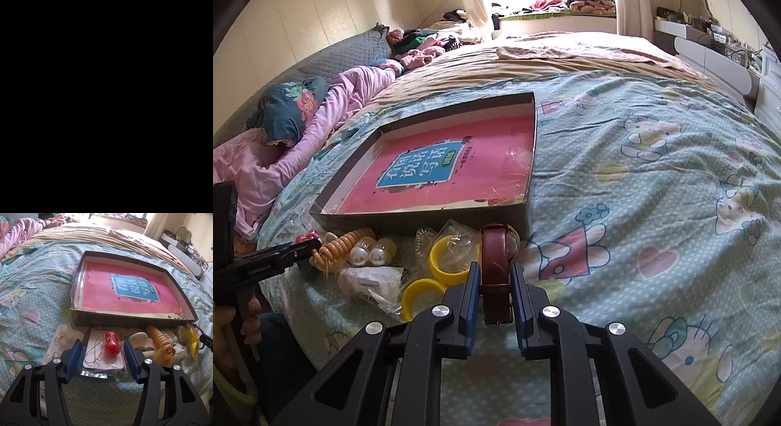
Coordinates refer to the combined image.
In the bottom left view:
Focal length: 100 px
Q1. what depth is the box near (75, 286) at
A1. 168 mm

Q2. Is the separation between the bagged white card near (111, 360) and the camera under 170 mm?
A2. yes

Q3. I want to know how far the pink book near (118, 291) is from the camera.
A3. 215 mm

